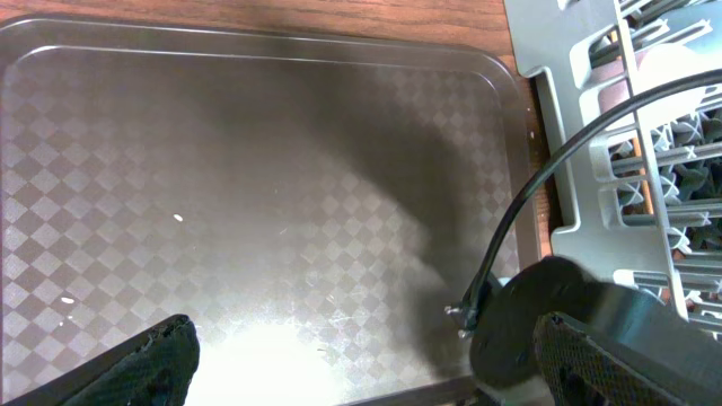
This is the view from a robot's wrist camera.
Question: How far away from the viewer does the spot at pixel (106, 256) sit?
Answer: about 24.1 cm

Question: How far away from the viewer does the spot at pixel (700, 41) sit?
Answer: about 32.2 cm

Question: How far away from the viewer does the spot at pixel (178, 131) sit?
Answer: about 26.1 cm

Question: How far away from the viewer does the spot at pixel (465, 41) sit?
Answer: about 34.3 cm

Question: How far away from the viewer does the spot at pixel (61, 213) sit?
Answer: about 23.5 cm

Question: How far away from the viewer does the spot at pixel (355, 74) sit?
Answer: about 30.6 cm

